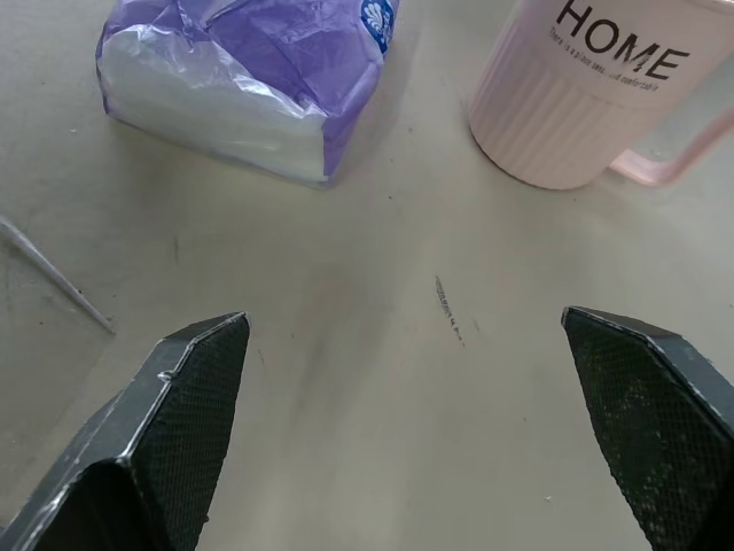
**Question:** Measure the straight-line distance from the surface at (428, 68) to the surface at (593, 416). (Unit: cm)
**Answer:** about 19.4 centimetres

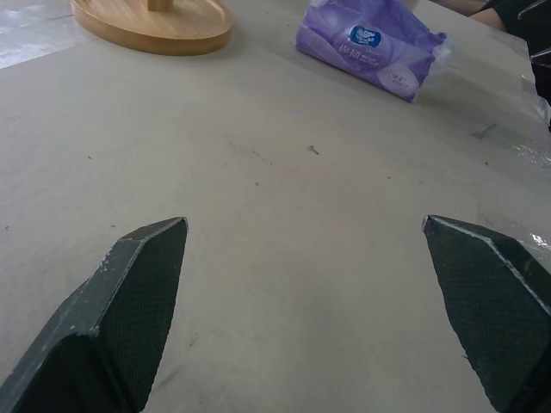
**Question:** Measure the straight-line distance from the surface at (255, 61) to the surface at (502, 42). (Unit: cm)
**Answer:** about 50.1 centimetres

